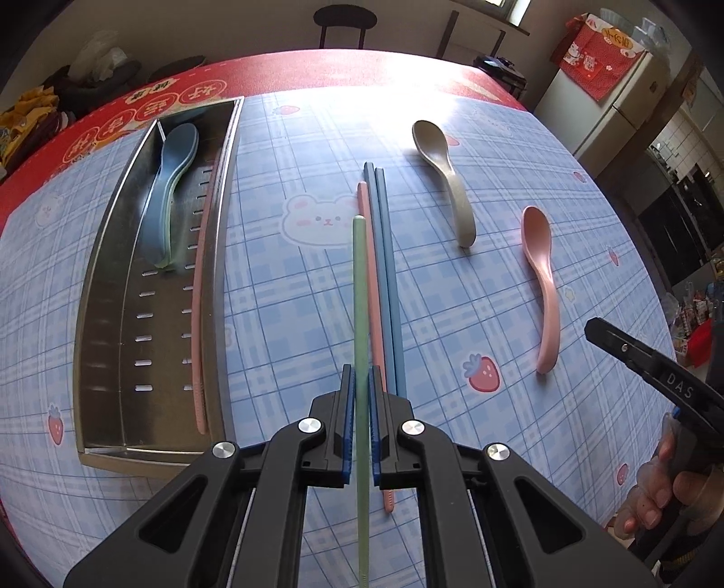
Q1. How far from the camera would you say the spot at (170, 451) is? Measure in cm. Number only.
A1. 11.6

Q2. Estimate the camera's range to the spot at (173, 244). Measure in cm. Number only.
A2. 16.6

Q3. From the camera, how far is the spot at (579, 418)? Measure in cm. Number only.
A3. 16.2

Q4. distance camera the spot at (328, 261)
Measure in cm. Number only.
A4. 18.0

Q5. Quick one: depth of the spot at (489, 346)? Measure in cm. Number only.
A5. 17.5

Q6. distance from camera to the spot at (162, 393)? Measure in cm. Number only.
A6. 12.8

Q7. Need depth of the spot at (393, 292) from the camera. Measure in cm. Number only.
A7. 17.6

